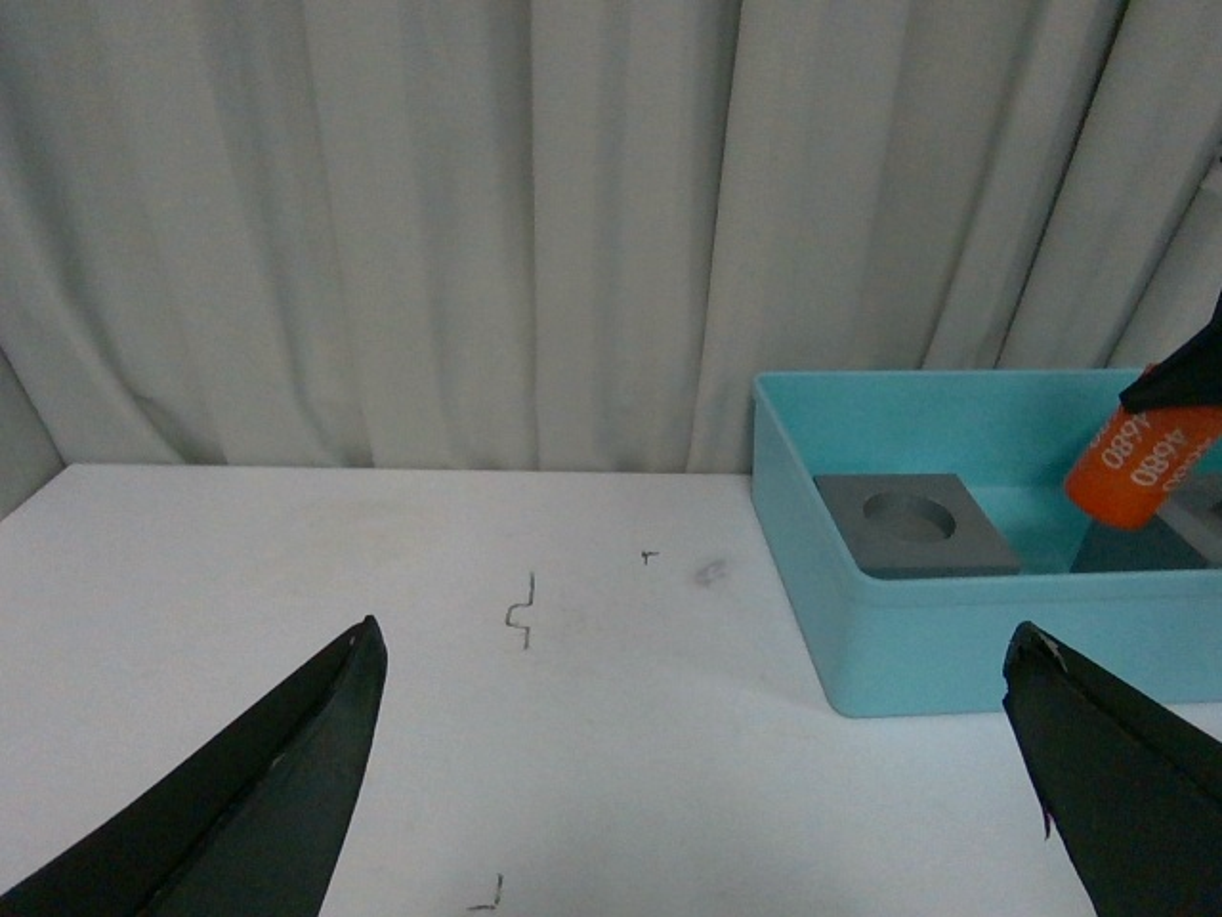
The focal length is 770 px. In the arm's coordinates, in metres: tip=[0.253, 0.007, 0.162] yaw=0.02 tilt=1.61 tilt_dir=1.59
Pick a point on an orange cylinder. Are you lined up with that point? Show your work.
Orange cylinder: at (1142, 453)
Spot straight below the gripper: below the picture
Offset right in the picture ≈ 0.262 m
Offset up in the picture ≈ 0.258 m
Picture right, in the arm's axes = (cos(yaw), sin(yaw)) = (cos(0.02), sin(0.02)) = (1.000, 0.020)
Picture up, in the arm's axes = (-sin(yaw), cos(yaw)) = (-0.020, 1.000)
Move = offset right × picture right + offset up × picture up = 0.262 × (1.000, 0.020) + 0.258 × (-0.020, 1.000) = (0.257, 0.263) m
Target = tip + move = (0.253, 0.007) + (0.257, 0.263) = (0.510, 0.270) m
Length of the move = √(0.257² + 0.263²) = 0.368 m
Lined up (within 0.02 m)? 0.368 ≥ 0.02, so no
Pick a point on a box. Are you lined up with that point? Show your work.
Box: at (902, 648)
Spot straight below the gripper: below the picture
Offset right in the picture ≈ 0.143 m
Offset up in the picture ≈ 0.213 m
Picture right, in the arm's axes = (cos(yaw), sin(yaw)) = (cos(0.02), sin(0.02)) = (1.000, 0.020)
Picture up, in the arm's axes = (-sin(yaw), cos(yaw)) = (-0.020, 1.000)
Move = offset right × picture right + offset up × picture up = 0.143 × (1.000, 0.020) + 0.213 × (-0.020, 1.000) = (0.139, 0.216) m
Target = tip + move = (0.253, 0.007) + (0.139, 0.216) = (0.392, 0.223) m
Length of the move = √(0.139² + 0.216²) = 0.257 m
Lined up (within 0.02 m)? 0.257 ≥ 0.02, so no
